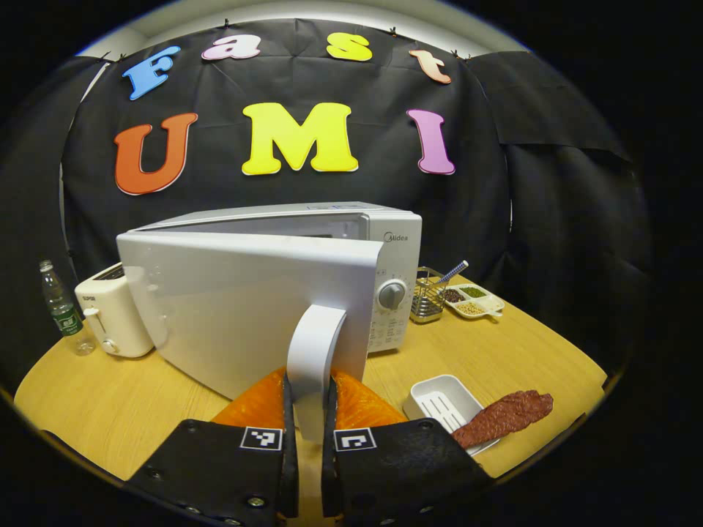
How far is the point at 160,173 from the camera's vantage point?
1.478 feet

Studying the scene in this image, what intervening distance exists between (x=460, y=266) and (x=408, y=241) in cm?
18.6

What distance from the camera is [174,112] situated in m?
0.41

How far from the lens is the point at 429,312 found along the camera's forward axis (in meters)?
0.46

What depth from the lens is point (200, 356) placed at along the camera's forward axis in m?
0.18

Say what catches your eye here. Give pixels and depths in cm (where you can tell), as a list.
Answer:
- white microwave (393, 230): 27.2 cm
- wire basket (428, 296)
- plastic bottle (60, 307)
- small white tray (441, 401): 23.1 cm
- white toaster (109, 318)

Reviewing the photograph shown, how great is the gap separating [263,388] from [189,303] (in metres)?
0.11

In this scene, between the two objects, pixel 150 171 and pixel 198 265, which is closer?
pixel 198 265

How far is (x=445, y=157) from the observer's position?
0.70 meters

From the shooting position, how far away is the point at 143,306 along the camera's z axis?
19.7cm

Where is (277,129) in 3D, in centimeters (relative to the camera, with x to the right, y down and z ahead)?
(-19.7, -45.3, 55.9)

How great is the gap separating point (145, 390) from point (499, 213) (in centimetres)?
117.6

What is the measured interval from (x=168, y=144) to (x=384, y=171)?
664 millimetres

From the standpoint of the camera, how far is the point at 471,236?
0.79 meters

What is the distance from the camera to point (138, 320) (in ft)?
0.81

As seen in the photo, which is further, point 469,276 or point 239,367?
point 469,276

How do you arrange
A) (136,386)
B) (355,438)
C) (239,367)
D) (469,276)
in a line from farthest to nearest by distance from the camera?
(469,276) → (136,386) → (239,367) → (355,438)

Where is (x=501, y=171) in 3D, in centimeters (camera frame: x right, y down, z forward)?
(64.9, -42.8, 76.3)
